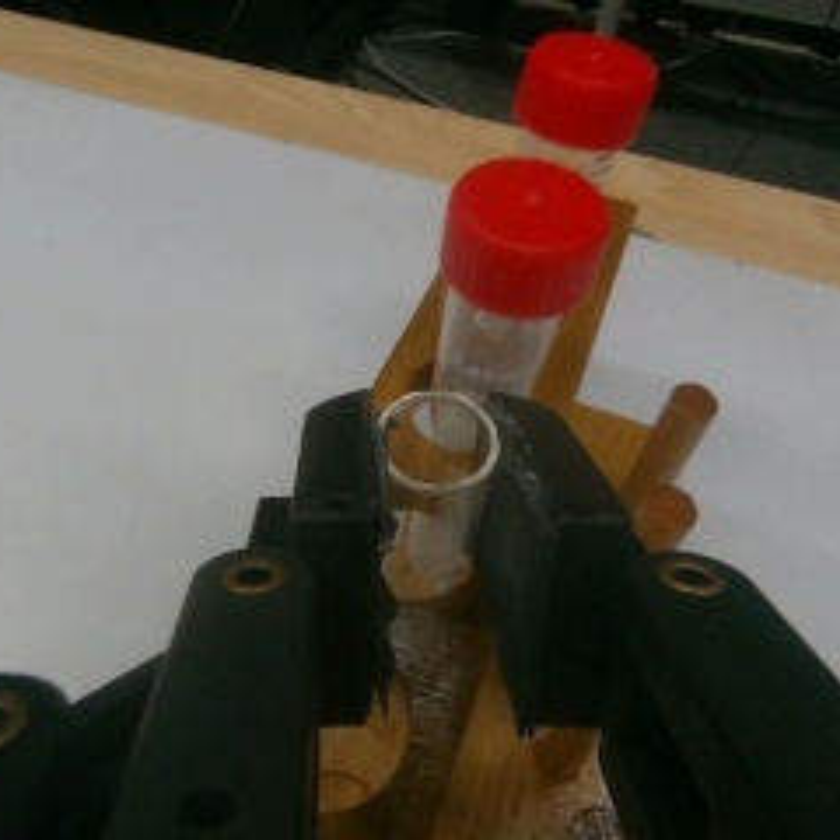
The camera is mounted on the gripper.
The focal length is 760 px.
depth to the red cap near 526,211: 3.7 in
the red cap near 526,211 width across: 0.8 in
